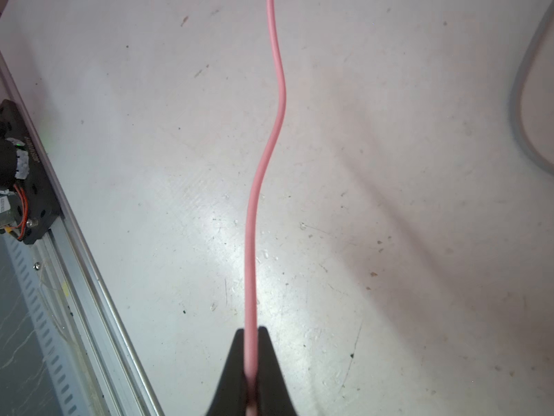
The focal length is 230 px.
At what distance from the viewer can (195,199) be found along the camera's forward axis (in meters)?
0.206

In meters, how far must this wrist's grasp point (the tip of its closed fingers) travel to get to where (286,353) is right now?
0.100

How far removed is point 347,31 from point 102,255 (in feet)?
0.991

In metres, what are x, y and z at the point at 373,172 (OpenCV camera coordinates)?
(0.065, -0.023, 0.168)

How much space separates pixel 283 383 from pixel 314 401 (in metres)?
0.135

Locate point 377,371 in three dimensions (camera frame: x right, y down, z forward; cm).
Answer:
(6.5, 10.0, 16.1)

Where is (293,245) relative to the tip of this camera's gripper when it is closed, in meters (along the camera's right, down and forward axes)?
(0.023, -0.023, 0.086)

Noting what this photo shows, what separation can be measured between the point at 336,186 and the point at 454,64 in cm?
9.9

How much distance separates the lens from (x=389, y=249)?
0.535 ft

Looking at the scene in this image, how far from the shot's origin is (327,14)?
0.595ft

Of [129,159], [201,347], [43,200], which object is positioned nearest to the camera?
[201,347]

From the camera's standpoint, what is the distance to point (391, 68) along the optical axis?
16.8cm

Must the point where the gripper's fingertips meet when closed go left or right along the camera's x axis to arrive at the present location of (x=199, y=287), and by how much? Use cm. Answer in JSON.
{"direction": "left", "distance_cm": 5.8}

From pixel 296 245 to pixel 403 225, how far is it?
72 millimetres

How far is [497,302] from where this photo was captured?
148 millimetres

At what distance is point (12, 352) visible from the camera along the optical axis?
0.880ft

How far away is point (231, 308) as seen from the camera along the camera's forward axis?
192 millimetres

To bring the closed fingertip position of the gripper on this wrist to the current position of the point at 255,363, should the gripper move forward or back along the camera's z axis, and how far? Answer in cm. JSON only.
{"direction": "back", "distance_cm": 2.2}

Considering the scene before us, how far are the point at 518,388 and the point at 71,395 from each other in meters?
0.386

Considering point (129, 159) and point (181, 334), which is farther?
point (129, 159)

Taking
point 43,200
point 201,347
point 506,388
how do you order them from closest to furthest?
point 506,388, point 201,347, point 43,200

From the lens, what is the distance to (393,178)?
164 mm

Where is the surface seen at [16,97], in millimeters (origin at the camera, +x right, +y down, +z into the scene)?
(-383, -152, 300)

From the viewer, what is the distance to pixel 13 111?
0.945ft

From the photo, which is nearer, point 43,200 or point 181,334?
point 181,334

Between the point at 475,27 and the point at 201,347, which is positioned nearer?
the point at 475,27

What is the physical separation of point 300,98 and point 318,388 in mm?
201
